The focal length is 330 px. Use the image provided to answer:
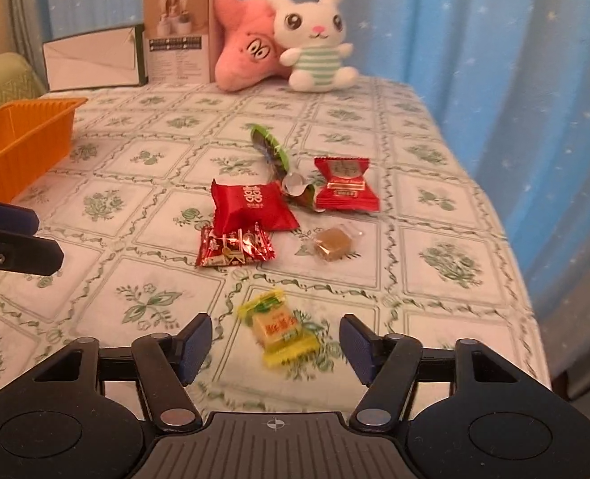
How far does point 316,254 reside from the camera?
242mm

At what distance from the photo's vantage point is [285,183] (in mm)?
263

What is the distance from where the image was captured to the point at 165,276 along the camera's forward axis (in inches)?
8.48

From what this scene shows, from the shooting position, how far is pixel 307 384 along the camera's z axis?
6.56 inches

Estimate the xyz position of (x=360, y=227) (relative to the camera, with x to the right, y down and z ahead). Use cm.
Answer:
(5.3, -1.0, 26.7)

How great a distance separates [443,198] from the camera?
310mm

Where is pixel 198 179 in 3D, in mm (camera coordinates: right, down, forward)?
(-91, -58, 307)

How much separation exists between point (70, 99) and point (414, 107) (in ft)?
1.699

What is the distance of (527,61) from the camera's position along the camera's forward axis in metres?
0.516

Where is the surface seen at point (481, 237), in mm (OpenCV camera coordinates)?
(167, -2, 267)

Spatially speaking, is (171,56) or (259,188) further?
(171,56)

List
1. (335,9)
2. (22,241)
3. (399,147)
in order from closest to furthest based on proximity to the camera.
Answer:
(22,241), (399,147), (335,9)

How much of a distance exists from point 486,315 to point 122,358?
22.2 centimetres

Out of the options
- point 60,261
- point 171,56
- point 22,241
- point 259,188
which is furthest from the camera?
point 171,56

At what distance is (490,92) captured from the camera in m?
0.613

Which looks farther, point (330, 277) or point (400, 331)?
point (330, 277)

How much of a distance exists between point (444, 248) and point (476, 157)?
60.3 centimetres

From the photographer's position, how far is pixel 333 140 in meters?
0.374

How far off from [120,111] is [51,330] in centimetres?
38.6

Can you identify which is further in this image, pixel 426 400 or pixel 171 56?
pixel 171 56

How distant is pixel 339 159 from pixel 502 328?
20.2cm

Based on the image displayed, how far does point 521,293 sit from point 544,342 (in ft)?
3.201

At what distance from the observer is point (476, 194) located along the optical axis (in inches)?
12.61
